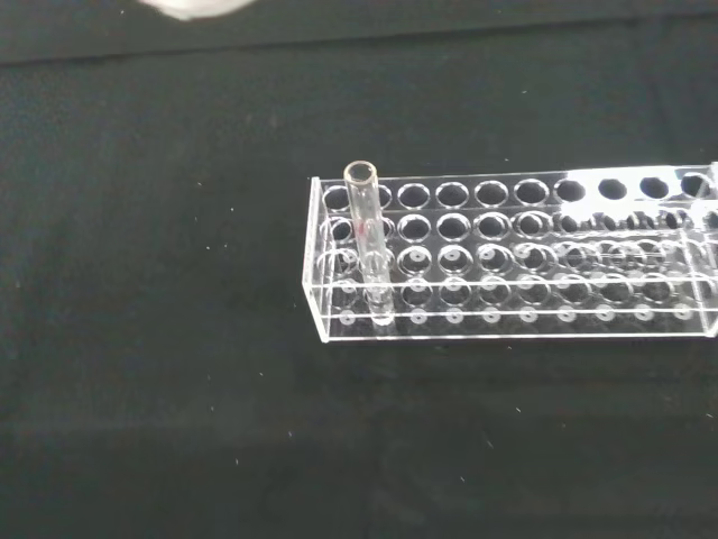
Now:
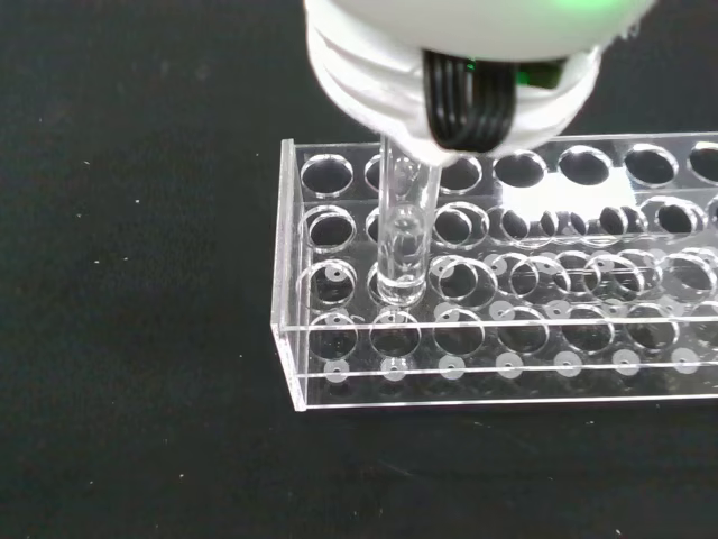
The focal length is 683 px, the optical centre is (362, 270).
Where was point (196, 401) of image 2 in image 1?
[269, 331]
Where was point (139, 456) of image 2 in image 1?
[236, 361]
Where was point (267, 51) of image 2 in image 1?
[317, 105]
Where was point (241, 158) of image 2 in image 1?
[298, 181]
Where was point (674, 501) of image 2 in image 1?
[551, 395]
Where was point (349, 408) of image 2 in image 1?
[356, 340]
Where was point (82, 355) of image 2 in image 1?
[201, 303]
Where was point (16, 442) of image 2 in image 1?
[164, 352]
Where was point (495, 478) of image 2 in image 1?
[444, 379]
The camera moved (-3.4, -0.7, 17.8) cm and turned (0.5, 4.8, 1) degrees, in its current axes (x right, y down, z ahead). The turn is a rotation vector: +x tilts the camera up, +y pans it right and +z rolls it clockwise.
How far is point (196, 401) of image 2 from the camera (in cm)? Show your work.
Match in image 1: (269, 331)
Lens distortion: small
Corrected for the turn = (269, 331) rotated by (-0.5, -4.8, -1) degrees = (211, 340)
Shift in y = 340 − 401 = -61 px
Pixels from centre = 340 − 270 = 70 px
Depth = (focal length × move down − pixels from centre × move ahead) / shift = (683 × (-0.7) − 70 × 17.8) / (-61) = (-478.1 − 1246) / (-61) = -1724.1 / (-61) = 28.3 cm
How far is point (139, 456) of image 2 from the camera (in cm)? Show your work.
Match in image 1: (236, 361)
Lens distortion: small
Corrected for the turn = (236, 361) rotated by (-0.5, -4.8, -1) degrees = (177, 372)
Shift in y = 372 − 456 = -84 px
Pixels from centre = 372 − 270 = 102 px
Depth = (focal length × move down − pixels from centre × move ahead) / shift = (683 × (-0.7) − 102 × 17.8) / (-84) = (-478.1 − 1815.6) / (-84) = -2293.7 / (-84) = 27.3 cm
